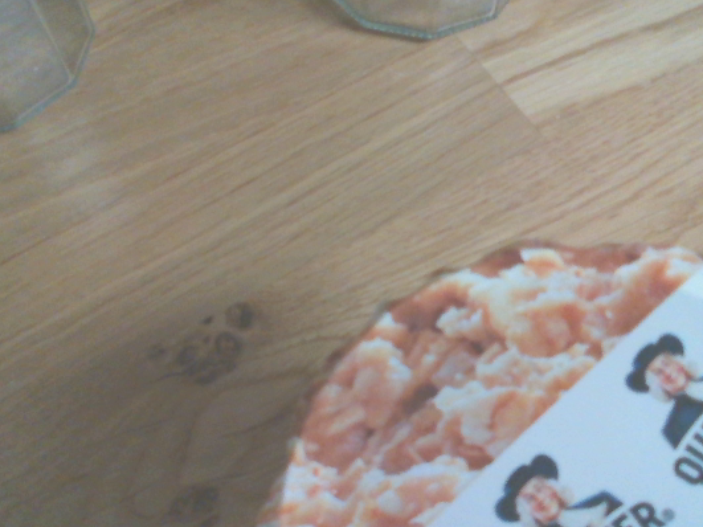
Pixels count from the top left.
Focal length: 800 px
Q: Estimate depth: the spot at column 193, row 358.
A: The spot at column 193, row 358 sits about 21.9 centimeters away.
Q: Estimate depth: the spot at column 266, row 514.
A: The spot at column 266, row 514 sits about 19.9 centimeters away.
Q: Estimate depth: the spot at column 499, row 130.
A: The spot at column 499, row 130 sits about 25.3 centimeters away.
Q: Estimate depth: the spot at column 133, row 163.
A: The spot at column 133, row 163 sits about 25.0 centimeters away.
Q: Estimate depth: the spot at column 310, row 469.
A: The spot at column 310, row 469 sits about 20.3 centimeters away.
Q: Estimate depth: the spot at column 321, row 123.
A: The spot at column 321, row 123 sits about 25.6 centimeters away.
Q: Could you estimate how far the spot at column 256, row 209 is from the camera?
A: It's about 24.1 centimeters away.
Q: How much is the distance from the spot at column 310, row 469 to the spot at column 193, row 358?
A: My estimate is 4.5 centimeters.
